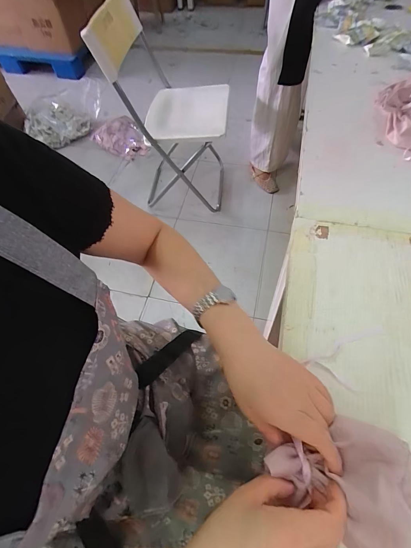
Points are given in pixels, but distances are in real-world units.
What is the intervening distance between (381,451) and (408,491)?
0.095ft

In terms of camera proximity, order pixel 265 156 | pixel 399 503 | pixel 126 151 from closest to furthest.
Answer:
1. pixel 399 503
2. pixel 265 156
3. pixel 126 151

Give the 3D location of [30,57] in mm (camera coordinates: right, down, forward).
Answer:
(-1272, -1570, 2045)

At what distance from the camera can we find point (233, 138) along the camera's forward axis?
1658 millimetres

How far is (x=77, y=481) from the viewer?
0.817ft

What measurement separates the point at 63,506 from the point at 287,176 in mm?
1523

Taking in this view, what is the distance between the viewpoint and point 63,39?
6.932 feet

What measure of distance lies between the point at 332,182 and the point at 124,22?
0.98 meters

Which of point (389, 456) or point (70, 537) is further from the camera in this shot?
point (70, 537)

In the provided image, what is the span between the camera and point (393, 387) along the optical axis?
33.0 centimetres

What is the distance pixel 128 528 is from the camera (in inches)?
16.39

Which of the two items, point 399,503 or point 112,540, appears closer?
point 399,503

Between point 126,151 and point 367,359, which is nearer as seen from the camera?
point 367,359

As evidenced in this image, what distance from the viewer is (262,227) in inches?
53.14

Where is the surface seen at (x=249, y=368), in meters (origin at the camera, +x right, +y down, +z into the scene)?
(0.044, 0.095, 0.291)

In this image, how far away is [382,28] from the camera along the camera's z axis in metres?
0.73

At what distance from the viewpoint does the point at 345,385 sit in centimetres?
33.4

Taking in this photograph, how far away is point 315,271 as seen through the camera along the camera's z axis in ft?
1.36

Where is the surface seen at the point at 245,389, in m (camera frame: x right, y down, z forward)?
(0.040, 0.115, 0.287)

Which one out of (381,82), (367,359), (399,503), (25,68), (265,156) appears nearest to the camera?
(399,503)

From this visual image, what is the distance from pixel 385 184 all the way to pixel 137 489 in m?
0.61

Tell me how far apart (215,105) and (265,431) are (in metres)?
1.28

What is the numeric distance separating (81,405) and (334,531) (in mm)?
229
